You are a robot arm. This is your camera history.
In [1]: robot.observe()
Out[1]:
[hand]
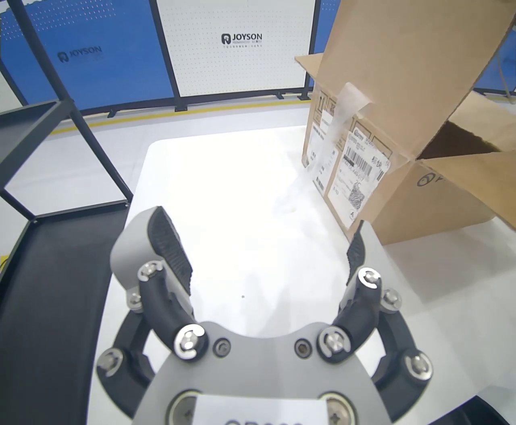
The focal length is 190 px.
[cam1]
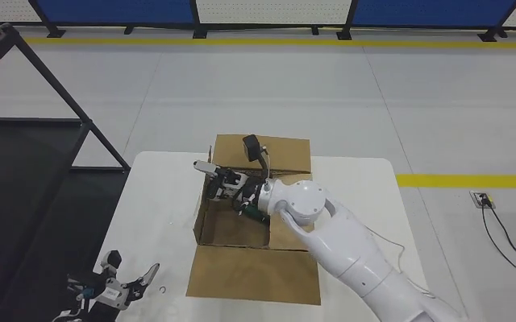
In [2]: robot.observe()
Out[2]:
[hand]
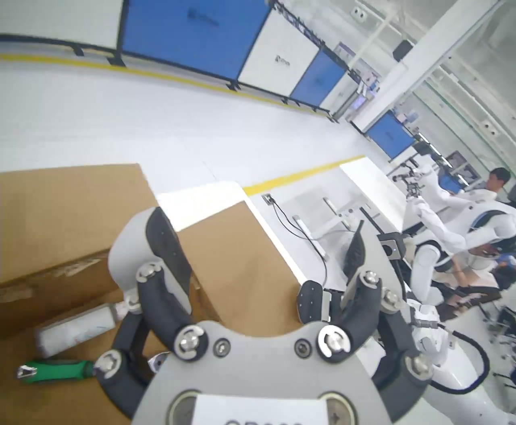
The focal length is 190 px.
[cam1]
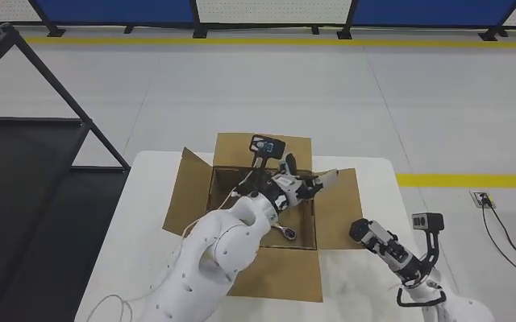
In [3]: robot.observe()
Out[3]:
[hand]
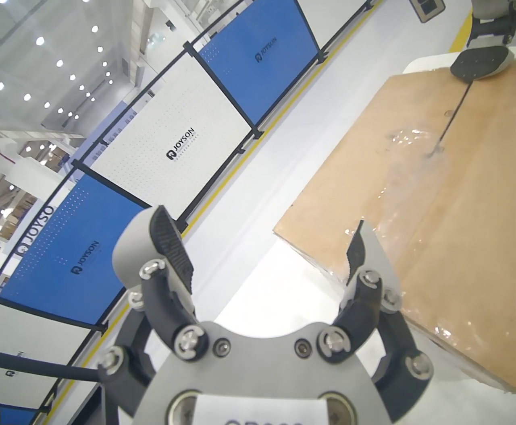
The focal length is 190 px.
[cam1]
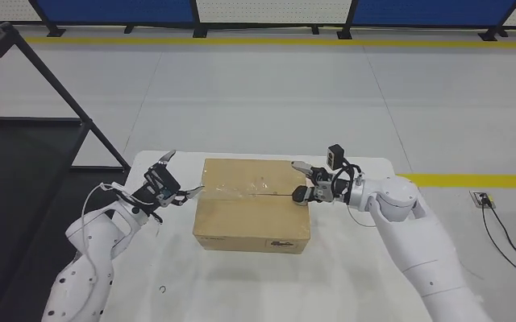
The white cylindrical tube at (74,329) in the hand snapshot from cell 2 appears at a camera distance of 9.6 inches.
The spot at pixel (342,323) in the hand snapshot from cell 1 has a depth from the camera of 2.6 inches.
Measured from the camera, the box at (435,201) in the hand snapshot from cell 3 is 5.9 inches away.
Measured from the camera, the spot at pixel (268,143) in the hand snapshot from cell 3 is 88.3 inches away.
